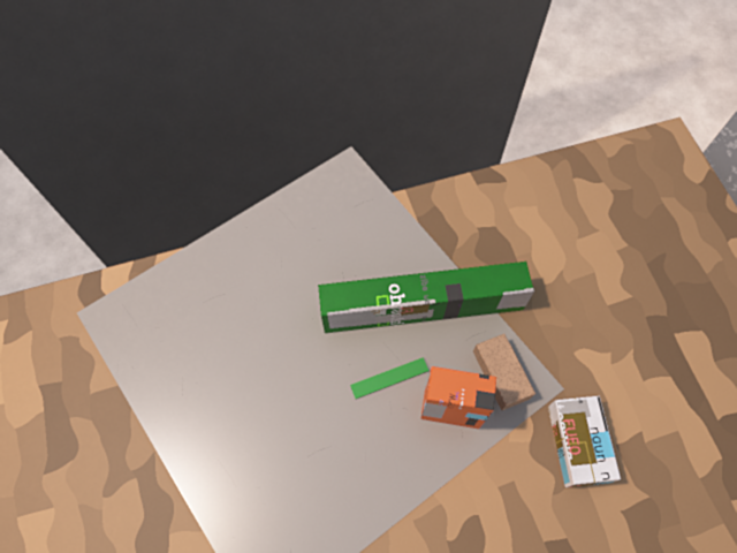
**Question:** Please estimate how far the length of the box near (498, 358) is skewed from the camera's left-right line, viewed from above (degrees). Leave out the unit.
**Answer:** 68

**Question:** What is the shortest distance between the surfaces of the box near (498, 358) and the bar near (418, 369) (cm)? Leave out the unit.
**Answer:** 4.7

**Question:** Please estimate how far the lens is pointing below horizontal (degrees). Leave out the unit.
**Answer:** 66

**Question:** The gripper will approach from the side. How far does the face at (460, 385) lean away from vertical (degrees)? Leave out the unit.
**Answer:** 90

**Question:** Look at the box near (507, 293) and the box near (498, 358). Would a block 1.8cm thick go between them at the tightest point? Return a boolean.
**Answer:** true

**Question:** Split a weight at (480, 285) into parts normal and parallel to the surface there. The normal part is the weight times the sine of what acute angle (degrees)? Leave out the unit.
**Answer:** 90

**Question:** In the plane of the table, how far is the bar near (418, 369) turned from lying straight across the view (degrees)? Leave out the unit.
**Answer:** 21

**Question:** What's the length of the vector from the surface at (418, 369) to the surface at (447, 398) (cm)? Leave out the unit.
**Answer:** 9.0

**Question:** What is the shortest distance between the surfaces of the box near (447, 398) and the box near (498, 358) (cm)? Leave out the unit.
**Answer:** 1.2

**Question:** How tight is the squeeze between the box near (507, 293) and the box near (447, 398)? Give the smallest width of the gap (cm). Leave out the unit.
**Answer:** 6.6

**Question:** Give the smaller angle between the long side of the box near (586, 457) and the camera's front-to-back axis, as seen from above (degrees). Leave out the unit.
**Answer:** 5

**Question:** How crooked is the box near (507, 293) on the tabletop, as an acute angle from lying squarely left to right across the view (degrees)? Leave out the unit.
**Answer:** 7

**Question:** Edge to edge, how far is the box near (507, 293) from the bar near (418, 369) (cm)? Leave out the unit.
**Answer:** 3.6

